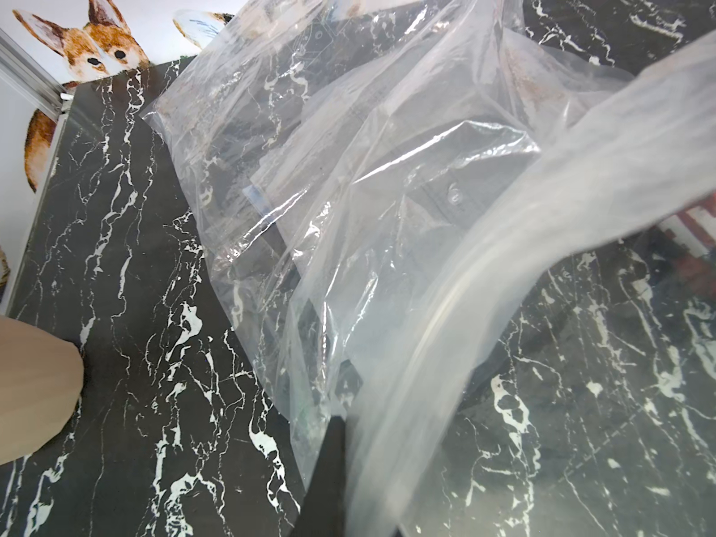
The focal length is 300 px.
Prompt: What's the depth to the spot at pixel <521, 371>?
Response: approx. 26.8 cm

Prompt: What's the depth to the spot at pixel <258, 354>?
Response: approx. 29.6 cm

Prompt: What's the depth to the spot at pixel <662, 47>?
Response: approx. 36.6 cm

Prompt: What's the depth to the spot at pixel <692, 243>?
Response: approx. 28.8 cm

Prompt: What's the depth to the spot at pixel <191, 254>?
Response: approx. 34.4 cm

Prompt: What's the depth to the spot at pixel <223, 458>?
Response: approx. 26.9 cm

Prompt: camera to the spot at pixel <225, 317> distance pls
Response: approx. 31.4 cm

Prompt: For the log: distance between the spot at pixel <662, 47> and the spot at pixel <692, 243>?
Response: approx. 24.3 cm

